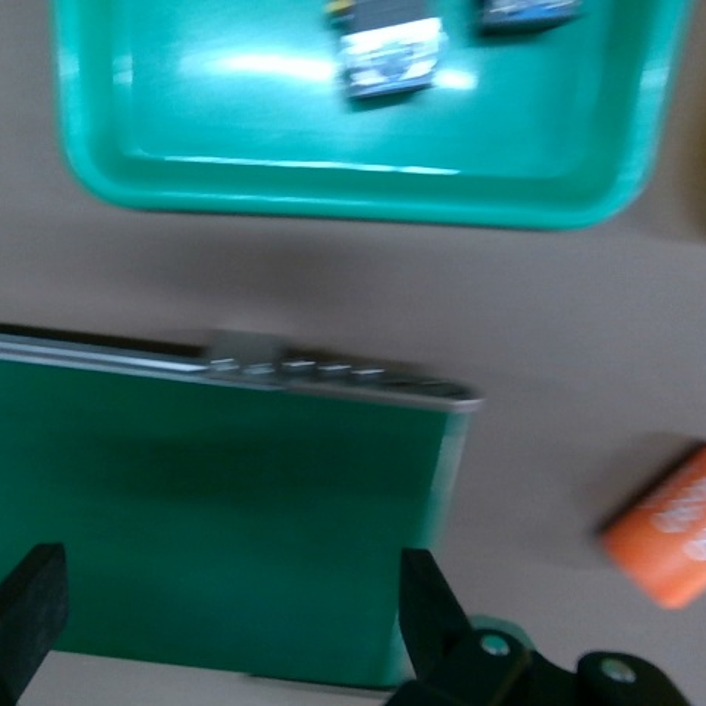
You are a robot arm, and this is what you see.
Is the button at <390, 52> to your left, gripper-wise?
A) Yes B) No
B) No
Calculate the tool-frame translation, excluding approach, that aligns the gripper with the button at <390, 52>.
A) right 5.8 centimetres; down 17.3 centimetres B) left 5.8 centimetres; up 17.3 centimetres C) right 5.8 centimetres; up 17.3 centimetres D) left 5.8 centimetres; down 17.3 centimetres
C) right 5.8 centimetres; up 17.3 centimetres
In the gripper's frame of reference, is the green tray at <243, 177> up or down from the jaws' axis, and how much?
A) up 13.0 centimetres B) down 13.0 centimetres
A) up 13.0 centimetres
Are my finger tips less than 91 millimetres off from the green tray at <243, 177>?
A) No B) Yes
A) No
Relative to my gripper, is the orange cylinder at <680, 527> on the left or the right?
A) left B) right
B) right
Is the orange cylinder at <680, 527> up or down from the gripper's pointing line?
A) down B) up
A) down
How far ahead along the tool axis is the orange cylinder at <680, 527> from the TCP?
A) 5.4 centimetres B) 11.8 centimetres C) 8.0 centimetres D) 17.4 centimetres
B) 11.8 centimetres
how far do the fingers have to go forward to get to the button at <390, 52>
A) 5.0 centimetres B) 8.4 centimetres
B) 8.4 centimetres
